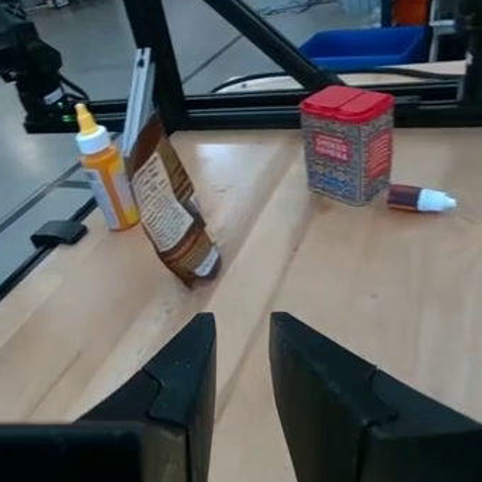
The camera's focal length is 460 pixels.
**Splitting the photo down the middle, which half would be wrong to throw away if the yellow squeeze bottle located at (x=101, y=158) is needed, right or left? Format: JSON**
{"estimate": "left"}

**To pass between the yellow squeeze bottle located at (x=101, y=158) and the tiny bottle located at (x=411, y=198) without going around either, which side of the tiny bottle located at (x=411, y=198) should the fingers skim past, left or right? Format: JSON**
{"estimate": "left"}

**After a horizontal flip of the image, would the brown packet located at (x=173, y=222) sit on the right side of the tiny bottle located at (x=411, y=198)? Format: JSON**
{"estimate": "yes"}

